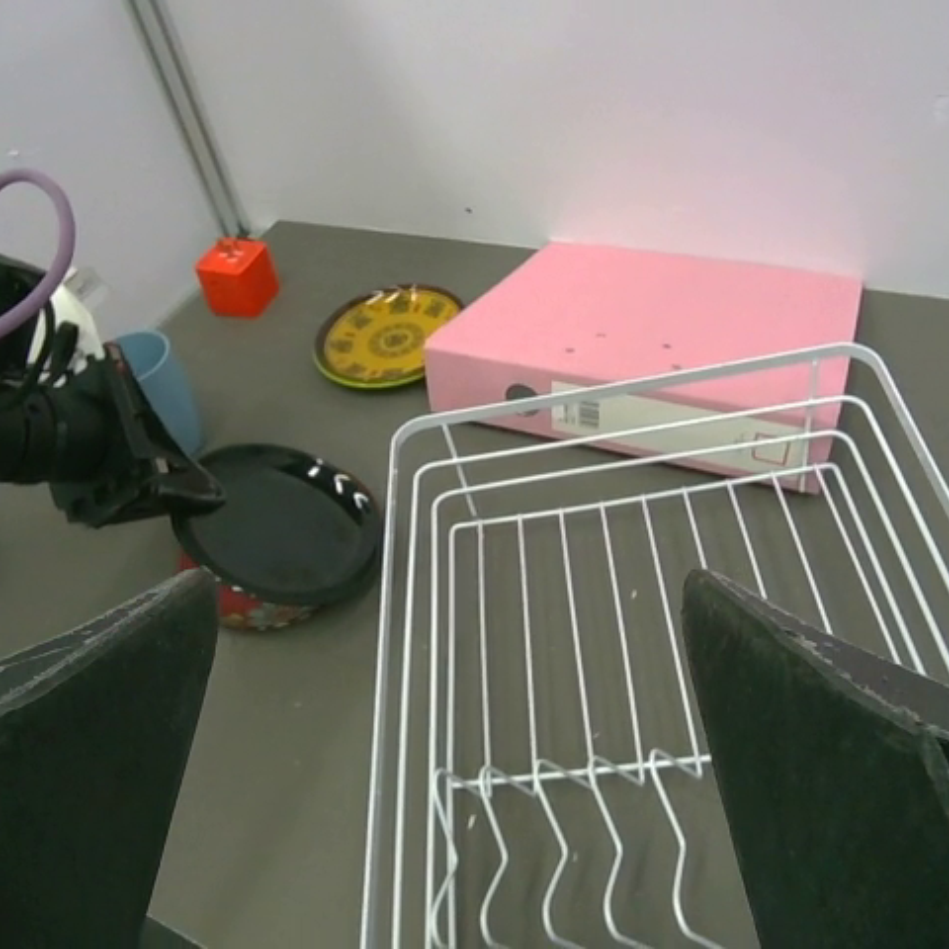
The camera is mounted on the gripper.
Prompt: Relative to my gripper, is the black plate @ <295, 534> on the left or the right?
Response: left

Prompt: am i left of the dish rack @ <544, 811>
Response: yes

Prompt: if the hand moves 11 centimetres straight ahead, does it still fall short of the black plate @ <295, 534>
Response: yes

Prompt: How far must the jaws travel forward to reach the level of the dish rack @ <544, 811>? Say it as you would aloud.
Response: six centimetres

